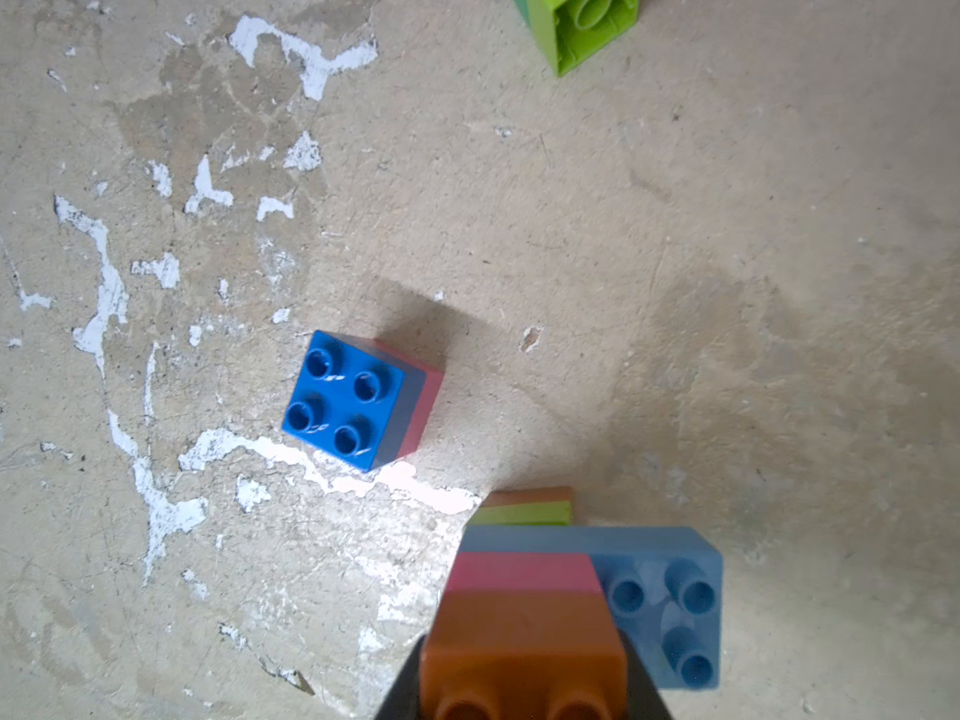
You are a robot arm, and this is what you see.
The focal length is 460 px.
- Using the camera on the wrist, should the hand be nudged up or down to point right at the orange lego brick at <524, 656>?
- up
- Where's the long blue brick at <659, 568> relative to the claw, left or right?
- right
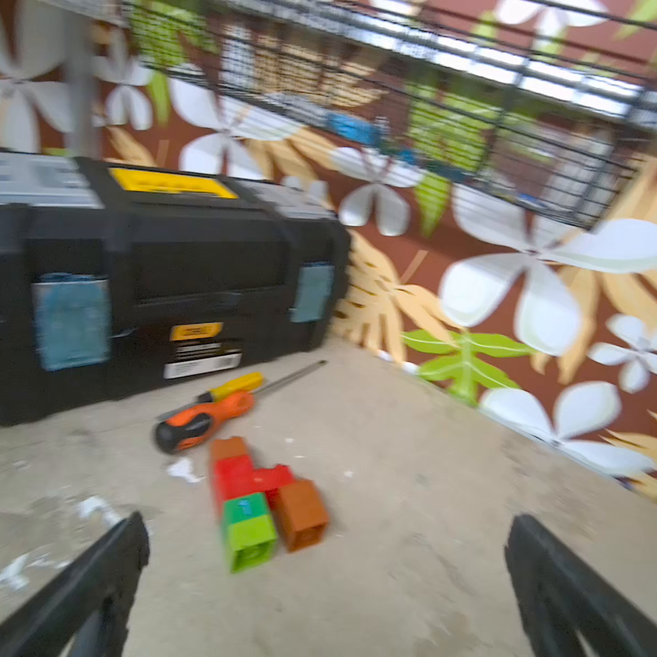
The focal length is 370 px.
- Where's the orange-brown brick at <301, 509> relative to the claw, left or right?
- left
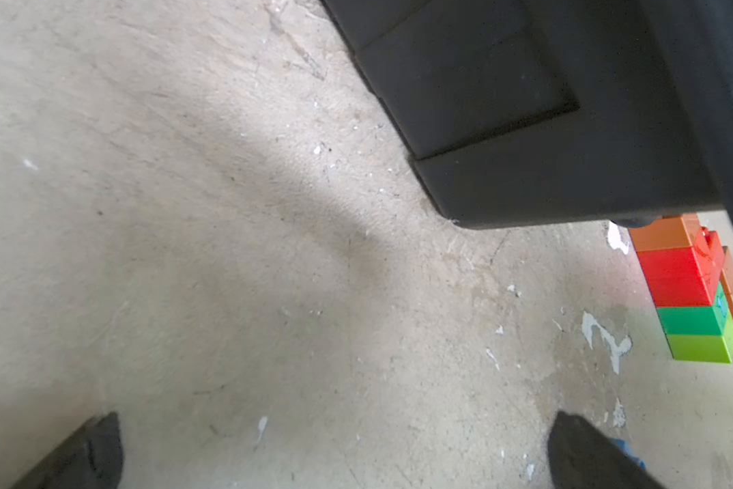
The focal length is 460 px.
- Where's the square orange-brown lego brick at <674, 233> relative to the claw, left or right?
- right
